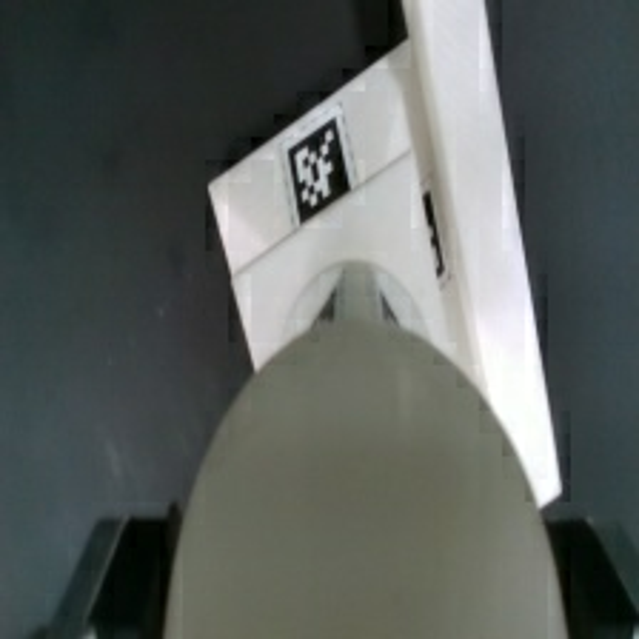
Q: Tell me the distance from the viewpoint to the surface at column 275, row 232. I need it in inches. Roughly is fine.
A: I'd estimate 7in.
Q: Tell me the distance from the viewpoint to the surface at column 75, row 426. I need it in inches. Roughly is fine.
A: I'd estimate 8in.
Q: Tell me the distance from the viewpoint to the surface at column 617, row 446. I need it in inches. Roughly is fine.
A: I'd estimate 8in.
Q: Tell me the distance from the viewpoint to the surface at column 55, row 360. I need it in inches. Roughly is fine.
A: I'd estimate 8in.
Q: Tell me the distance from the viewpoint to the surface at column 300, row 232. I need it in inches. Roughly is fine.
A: I'd estimate 5in.
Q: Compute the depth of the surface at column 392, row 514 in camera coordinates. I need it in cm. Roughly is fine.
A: Somewhere near 6cm.
